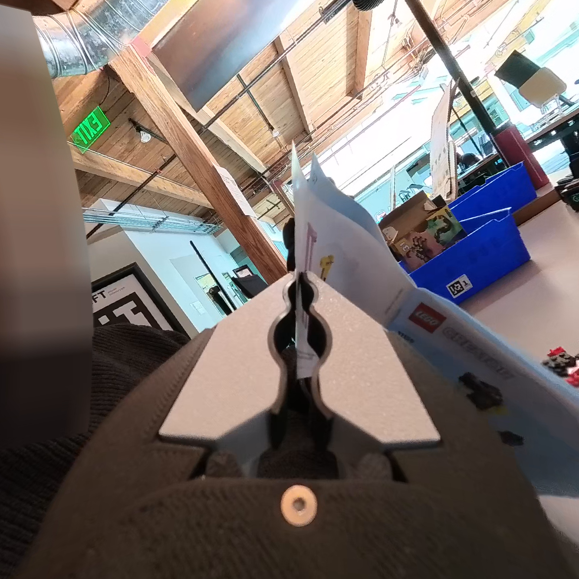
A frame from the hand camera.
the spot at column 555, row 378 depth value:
12.5 centimeters
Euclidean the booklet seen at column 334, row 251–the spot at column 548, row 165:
515.3 centimeters
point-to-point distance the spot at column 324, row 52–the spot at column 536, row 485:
568.3 centimeters
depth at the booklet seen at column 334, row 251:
14.8 centimeters
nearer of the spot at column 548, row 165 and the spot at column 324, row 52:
the spot at column 548, row 165
